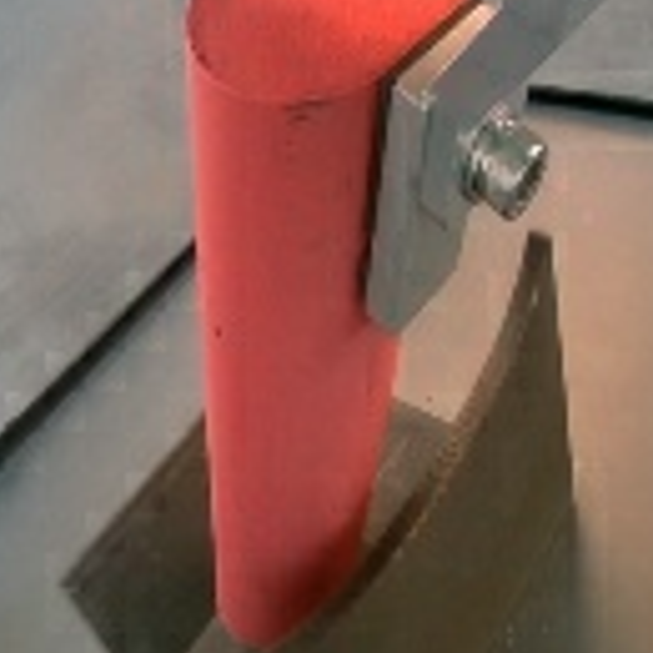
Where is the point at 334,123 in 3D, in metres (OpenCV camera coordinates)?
(0.001, -0.025, 0.131)

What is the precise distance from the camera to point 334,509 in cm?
18.5

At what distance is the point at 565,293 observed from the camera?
12.38 inches

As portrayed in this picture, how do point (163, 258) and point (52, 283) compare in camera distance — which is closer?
point (52, 283)

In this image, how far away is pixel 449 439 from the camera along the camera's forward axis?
19.8 centimetres

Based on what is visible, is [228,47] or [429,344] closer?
[228,47]

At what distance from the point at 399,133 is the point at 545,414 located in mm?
113

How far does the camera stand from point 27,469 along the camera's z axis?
341 millimetres

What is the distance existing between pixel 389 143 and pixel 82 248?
0.929 feet

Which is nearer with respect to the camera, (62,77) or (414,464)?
(414,464)

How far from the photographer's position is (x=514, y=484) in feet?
0.717

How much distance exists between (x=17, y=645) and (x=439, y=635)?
0.533ft

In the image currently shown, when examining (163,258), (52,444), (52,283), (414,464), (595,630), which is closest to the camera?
(595,630)

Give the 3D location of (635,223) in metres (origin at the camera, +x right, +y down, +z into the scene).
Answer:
(0.125, -0.031, 0.329)

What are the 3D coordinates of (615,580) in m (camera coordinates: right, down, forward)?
(0.083, 0.055, 0.230)

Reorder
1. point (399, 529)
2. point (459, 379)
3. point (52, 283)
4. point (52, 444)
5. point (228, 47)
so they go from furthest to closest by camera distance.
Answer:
point (52, 283) > point (52, 444) > point (459, 379) > point (399, 529) > point (228, 47)

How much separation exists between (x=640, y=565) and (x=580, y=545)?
1.7 cm

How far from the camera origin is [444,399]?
296mm

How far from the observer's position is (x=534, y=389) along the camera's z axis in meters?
0.216

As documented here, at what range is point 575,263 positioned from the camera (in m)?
0.323

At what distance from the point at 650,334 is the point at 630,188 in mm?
74

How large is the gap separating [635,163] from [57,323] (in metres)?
0.269

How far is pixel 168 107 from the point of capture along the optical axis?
42.6cm
